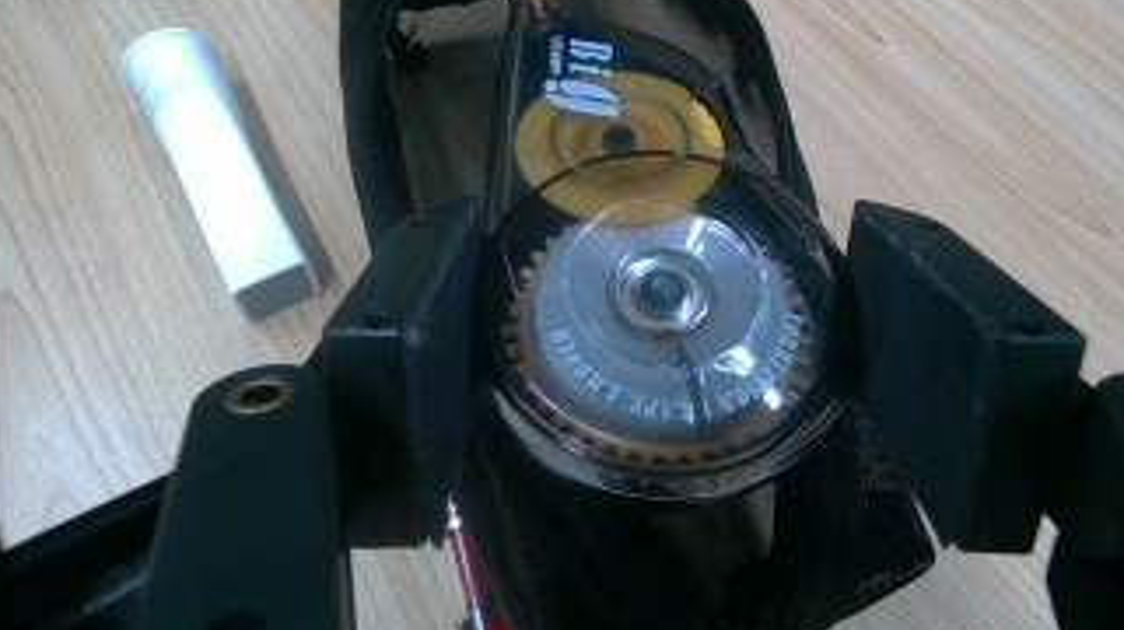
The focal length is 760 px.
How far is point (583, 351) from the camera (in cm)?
8.9
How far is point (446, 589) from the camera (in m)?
0.166
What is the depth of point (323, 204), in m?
0.219
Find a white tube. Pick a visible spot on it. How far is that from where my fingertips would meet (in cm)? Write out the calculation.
Where the fingertips would meet: at (646, 270), depth ~ 11.2 cm
White tube: at (173, 68), depth ~ 21.1 cm
Ahead = object depth - fingertip depth = 21.1 - 11.2 = 9.9 cm
Right of the fingertips ~ -12.4 cm
Down from the fingertips ~ -5.1 cm
Total distance = sqrt(ahead**2 + right**2 + down**2) = sqrt(9.9**2 + (-12.4)**2 + (-5.1)**2) = 16.7 cm
